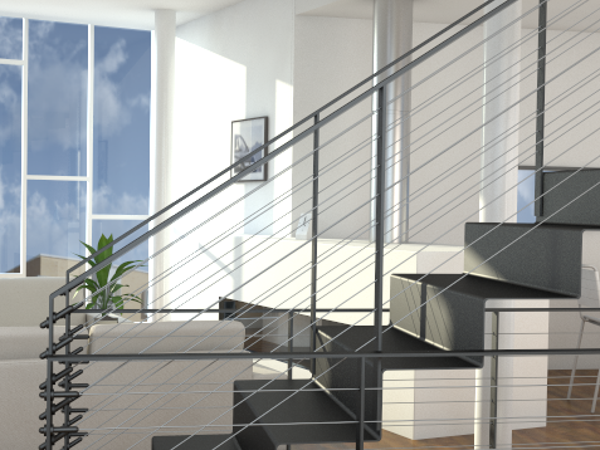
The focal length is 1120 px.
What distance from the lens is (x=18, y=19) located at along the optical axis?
857 cm

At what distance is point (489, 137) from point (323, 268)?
1.69 m

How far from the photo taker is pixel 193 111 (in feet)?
27.6

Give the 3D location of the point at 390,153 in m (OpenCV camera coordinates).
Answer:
(0.50, -0.39, 6.07)

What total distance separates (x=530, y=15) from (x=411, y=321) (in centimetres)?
382

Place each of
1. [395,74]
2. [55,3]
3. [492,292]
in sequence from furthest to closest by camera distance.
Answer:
[55,3] > [492,292] > [395,74]

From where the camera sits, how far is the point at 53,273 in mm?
8728

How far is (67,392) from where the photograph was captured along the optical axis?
7.96ft

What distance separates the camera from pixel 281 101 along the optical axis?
7.00 m

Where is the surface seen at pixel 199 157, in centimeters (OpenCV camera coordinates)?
(-74, -49, 829)

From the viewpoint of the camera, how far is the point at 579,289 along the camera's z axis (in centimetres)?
266

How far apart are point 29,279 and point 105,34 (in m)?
2.66

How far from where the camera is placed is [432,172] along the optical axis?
699cm

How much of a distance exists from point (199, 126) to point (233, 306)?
6.17ft

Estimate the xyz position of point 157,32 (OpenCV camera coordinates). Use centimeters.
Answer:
(-100, -136, 797)

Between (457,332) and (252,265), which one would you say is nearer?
(457,332)

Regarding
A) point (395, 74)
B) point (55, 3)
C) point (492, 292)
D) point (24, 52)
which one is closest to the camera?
point (395, 74)

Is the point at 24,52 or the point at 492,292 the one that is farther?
the point at 24,52

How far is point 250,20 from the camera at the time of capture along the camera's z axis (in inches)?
293

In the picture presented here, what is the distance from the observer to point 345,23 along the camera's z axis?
6.89m

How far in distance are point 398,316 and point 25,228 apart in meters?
5.70

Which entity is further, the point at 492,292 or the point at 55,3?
the point at 55,3

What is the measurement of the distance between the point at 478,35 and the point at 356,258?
2.25 meters
